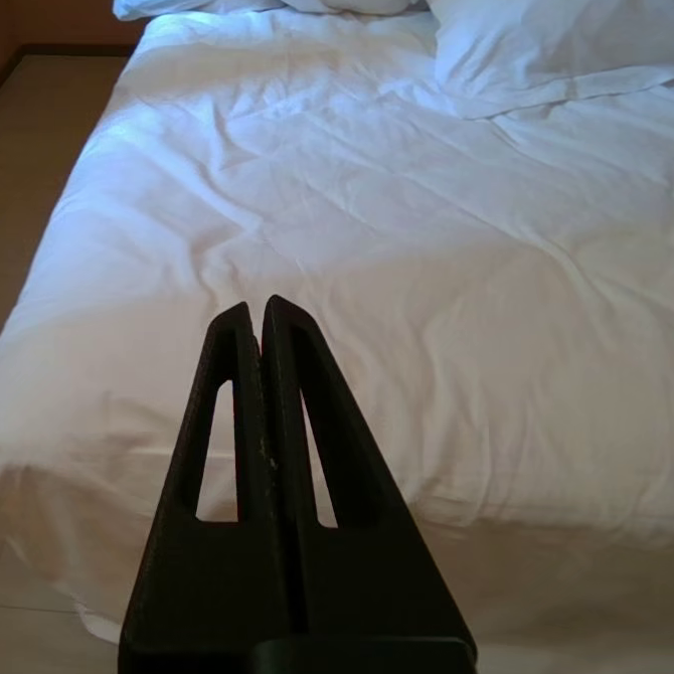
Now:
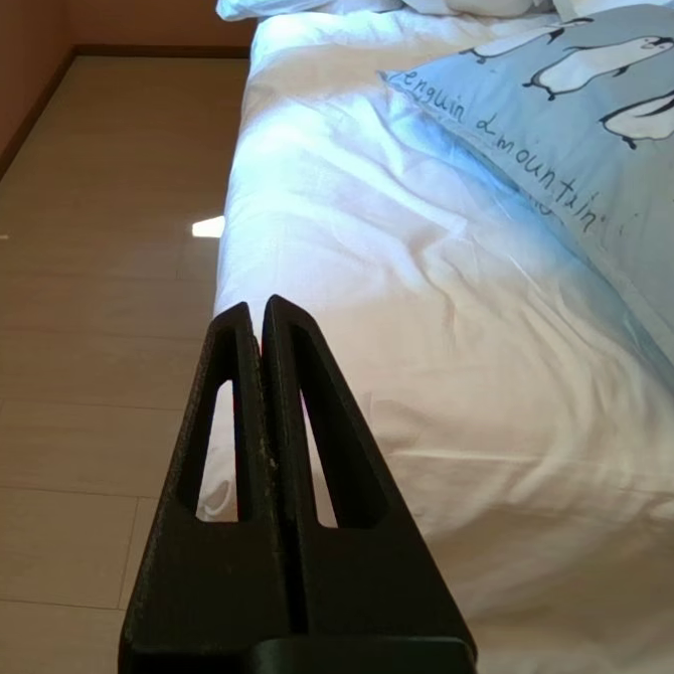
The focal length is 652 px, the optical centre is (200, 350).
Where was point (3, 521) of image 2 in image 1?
out of view
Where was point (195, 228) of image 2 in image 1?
hidden
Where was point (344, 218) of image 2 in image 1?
[142, 218]
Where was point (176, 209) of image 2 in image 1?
hidden
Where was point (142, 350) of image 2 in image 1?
hidden
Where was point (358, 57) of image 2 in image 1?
[222, 56]
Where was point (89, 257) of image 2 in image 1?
[6, 256]
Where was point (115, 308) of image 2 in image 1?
hidden
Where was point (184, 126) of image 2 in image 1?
hidden
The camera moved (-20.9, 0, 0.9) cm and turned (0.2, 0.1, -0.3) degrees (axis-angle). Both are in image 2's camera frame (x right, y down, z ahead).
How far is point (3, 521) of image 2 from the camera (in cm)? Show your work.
Same point in image 1: out of view, so can't triangulate
Depth ≈ 109.3 cm
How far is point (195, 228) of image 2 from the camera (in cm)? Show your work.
Same point in image 1: hidden, so can't triangulate
Depth ≈ 168.6 cm
